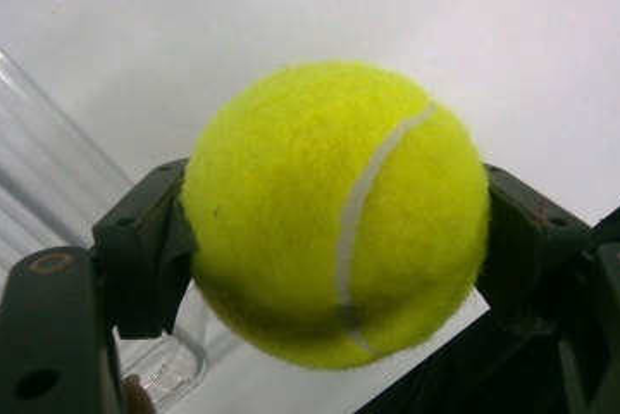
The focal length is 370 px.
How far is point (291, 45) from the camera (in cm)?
16.8
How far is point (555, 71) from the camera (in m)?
0.195
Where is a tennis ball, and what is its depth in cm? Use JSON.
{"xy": [334, 199], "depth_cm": 6.9}
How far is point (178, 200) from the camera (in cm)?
9.1
